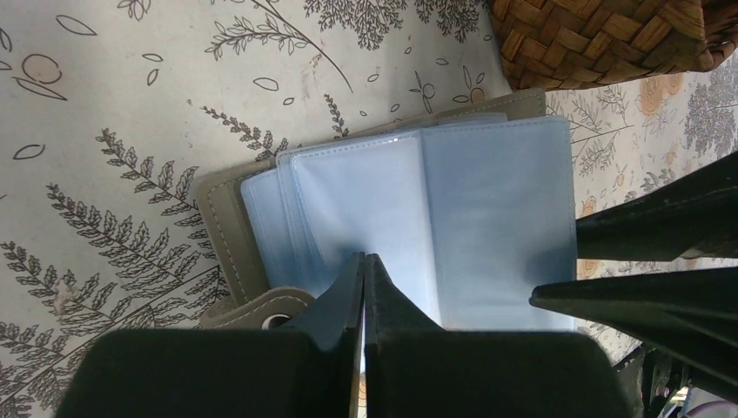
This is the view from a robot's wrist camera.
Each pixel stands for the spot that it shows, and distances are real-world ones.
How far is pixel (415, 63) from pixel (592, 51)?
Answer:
Approx. 7.3 cm
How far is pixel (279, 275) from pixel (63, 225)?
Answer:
Approx. 6.4 cm
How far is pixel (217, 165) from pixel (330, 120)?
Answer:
Approx. 4.4 cm
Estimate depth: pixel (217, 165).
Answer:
Approx. 12.2 cm
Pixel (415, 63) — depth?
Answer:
Approx. 15.9 cm
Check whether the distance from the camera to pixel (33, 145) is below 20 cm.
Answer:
Yes
